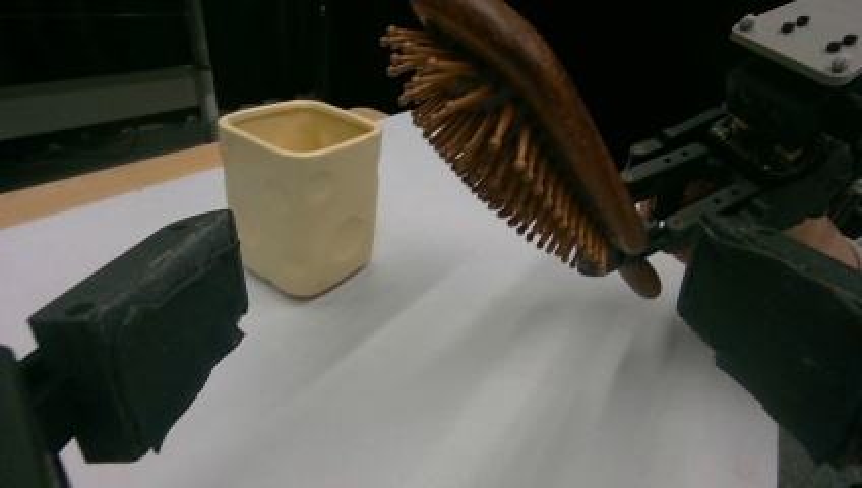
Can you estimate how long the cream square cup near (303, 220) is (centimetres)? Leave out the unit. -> 13.8
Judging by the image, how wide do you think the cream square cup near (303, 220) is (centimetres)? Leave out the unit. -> 9.5
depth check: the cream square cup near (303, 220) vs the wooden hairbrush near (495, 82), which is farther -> cream square cup
